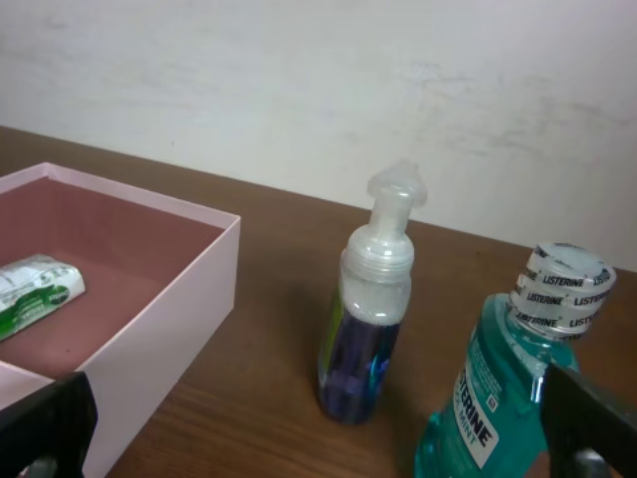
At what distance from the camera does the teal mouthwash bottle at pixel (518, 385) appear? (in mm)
about 182 millimetres
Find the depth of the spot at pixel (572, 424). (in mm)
about 80 millimetres
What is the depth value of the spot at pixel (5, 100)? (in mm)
about 672 millimetres
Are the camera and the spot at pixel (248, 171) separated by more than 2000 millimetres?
no
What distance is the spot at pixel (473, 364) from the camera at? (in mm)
about 214 millimetres
